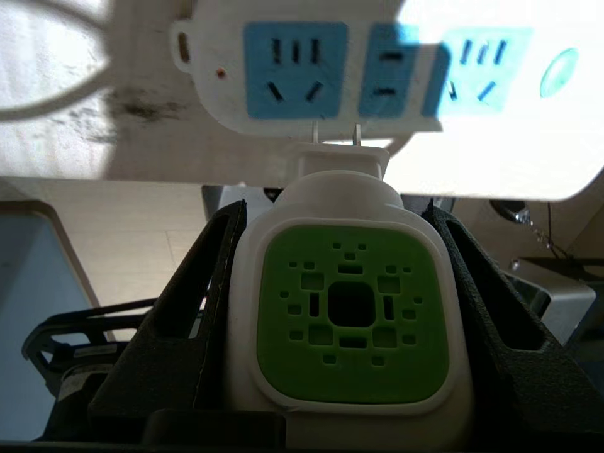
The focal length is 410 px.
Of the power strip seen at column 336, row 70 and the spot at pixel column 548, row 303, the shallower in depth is the power strip seen at column 336, row 70.
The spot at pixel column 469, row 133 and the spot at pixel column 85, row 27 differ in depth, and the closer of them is the spot at pixel column 85, row 27.
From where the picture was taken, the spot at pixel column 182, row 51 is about 17 centimeters away.
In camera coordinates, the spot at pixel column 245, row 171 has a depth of 22 centimeters.
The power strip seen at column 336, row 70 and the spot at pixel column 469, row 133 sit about 9 centimeters from each other.
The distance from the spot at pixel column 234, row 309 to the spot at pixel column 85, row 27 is 14 centimeters.
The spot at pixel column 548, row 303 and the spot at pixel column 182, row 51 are 41 centimeters apart.
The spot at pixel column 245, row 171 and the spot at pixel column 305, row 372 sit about 16 centimeters from each other.
